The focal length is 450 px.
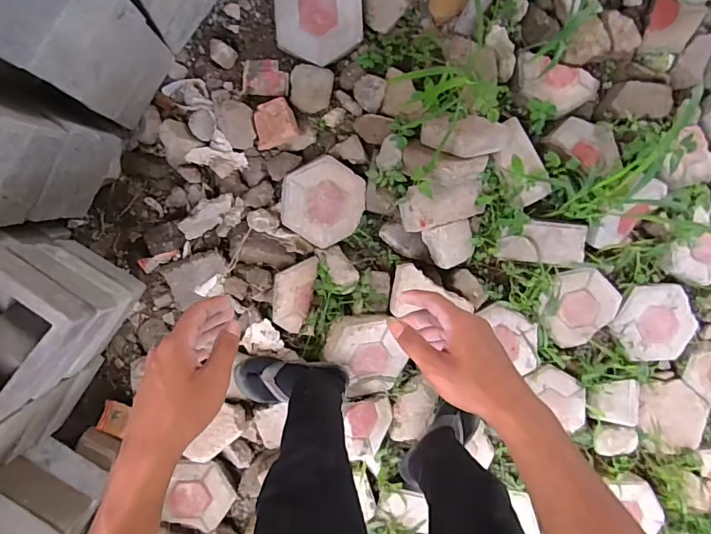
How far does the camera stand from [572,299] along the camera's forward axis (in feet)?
3.886

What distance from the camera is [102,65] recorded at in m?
0.801

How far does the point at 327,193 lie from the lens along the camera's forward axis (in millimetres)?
1078

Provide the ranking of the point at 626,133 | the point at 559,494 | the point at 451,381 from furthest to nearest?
the point at 626,133
the point at 451,381
the point at 559,494

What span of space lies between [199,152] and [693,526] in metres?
1.613

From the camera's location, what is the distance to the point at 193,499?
1070mm

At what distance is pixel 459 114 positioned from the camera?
101.9cm

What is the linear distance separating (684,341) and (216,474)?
124.1cm

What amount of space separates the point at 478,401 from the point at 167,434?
0.244 metres

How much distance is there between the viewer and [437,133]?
1050 millimetres

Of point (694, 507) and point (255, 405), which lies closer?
point (255, 405)

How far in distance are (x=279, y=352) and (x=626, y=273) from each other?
0.923 metres

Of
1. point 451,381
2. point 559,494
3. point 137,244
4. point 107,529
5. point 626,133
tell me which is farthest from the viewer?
point 626,133

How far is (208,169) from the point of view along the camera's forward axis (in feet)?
3.610

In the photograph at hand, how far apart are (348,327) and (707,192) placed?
95.3cm

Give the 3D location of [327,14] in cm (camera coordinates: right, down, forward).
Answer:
(-6.5, -57.9, 102.7)

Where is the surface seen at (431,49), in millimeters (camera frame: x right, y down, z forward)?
(181, -526, 1102)

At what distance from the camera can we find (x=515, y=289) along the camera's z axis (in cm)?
117.7

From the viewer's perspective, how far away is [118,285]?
91.6cm

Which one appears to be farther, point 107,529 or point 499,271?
point 499,271

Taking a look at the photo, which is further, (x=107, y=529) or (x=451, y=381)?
(x=451, y=381)

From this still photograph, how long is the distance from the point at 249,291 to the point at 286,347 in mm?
167

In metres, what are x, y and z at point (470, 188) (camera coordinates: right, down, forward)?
(0.278, -0.193, 1.121)
